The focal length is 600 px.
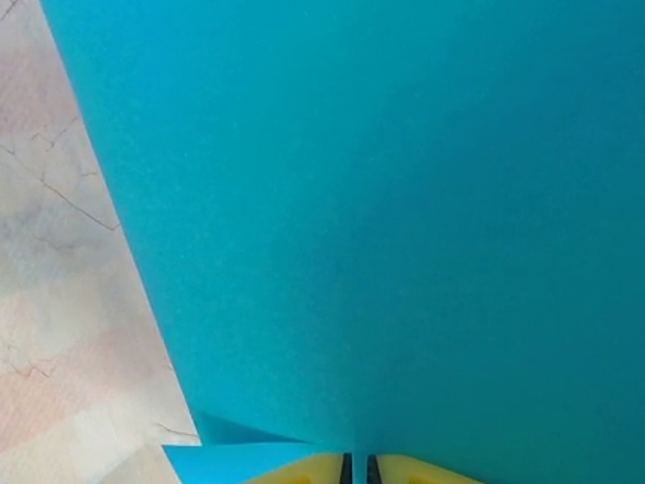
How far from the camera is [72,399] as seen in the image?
0.602ft

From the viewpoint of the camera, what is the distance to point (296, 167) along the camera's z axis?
84 millimetres

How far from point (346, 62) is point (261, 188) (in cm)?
2.6

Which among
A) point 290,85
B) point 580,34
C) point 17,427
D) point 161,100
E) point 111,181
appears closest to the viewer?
point 580,34

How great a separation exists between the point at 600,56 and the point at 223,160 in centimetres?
5.9

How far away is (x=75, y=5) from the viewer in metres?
0.111

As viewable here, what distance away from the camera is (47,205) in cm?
14.9

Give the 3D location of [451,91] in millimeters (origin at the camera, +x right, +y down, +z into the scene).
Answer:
(14, -16, 64)

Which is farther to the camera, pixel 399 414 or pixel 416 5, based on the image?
pixel 399 414

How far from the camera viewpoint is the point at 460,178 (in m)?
0.066

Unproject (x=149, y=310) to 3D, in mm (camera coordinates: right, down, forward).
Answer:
(-37, 15, 129)

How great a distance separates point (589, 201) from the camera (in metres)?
0.057

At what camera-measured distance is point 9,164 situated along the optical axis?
158mm

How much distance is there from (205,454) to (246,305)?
44 millimetres

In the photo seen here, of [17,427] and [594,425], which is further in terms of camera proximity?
[17,427]

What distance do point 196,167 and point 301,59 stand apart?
0.103 ft

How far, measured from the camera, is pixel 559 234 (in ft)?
0.197

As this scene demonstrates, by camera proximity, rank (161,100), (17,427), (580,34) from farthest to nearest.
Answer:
(17,427) → (161,100) → (580,34)

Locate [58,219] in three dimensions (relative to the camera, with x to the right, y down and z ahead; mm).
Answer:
(-64, -5, 147)

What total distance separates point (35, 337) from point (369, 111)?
156 millimetres

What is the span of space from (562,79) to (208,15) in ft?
0.175

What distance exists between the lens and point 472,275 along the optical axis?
0.226 feet
